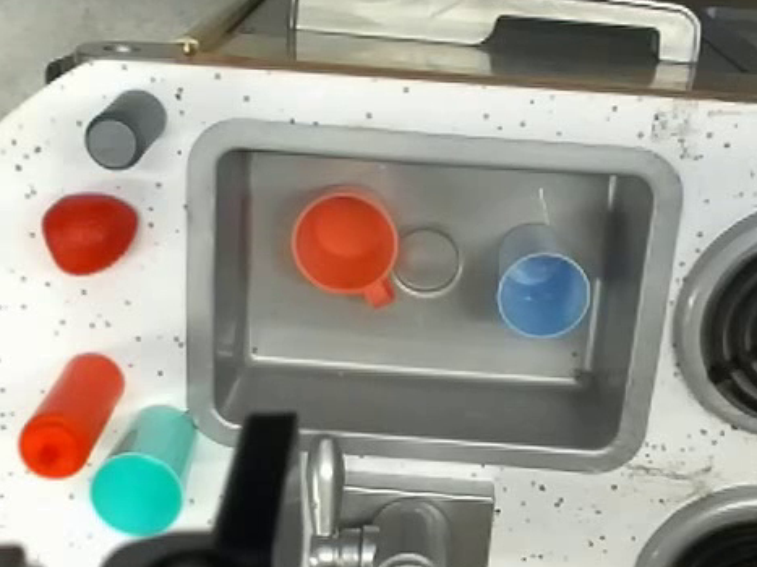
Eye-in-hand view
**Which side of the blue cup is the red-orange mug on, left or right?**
Left.

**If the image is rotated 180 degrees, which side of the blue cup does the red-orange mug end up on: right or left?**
Right.

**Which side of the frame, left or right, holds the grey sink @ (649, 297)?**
Right.

